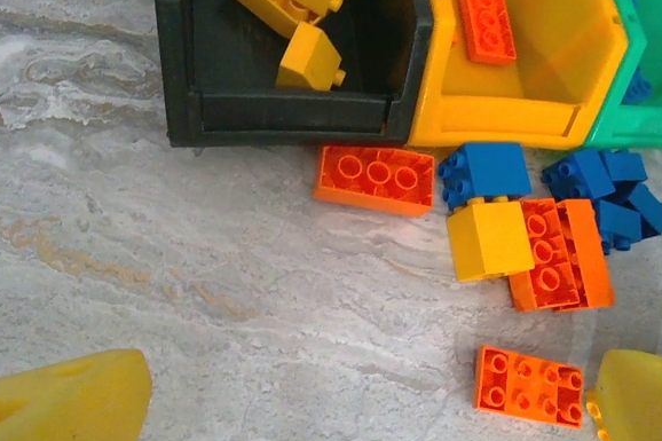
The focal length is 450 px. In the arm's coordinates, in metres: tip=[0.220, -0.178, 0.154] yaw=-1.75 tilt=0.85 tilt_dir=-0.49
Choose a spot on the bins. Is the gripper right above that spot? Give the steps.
Bins: pixel (292, 115)
Spot straight below the gripper: (278, 373)
Offset right in the image ≈ -0.007 m, ignoring height (the point only appears right of the landing spot because of the viewpoint)
Offset up in the image ≈ 0.119 m
Image right, in the arm's axes = (cos(yaw), sin(yaw)) = (cos(-1.75), sin(-1.75)) = (-0.178, -0.984)
Image up, in the arm's axes = (-sin(yaw), cos(yaw)) = (0.984, -0.178)
Move = offset right × image right + offset up × image up = -0.007 × (-0.178, -0.984) + 0.119 × (0.984, -0.178) = (0.118, -0.014) m
Goal = tip + move = (0.220, -0.178) + (0.118, -0.014) = (0.338, -0.192) m
Distance to move = √(0.118² + (-0.014)²) = 0.119 m
Lined up (within 0.02 m)? 0.119 ≥ 0.02, so no
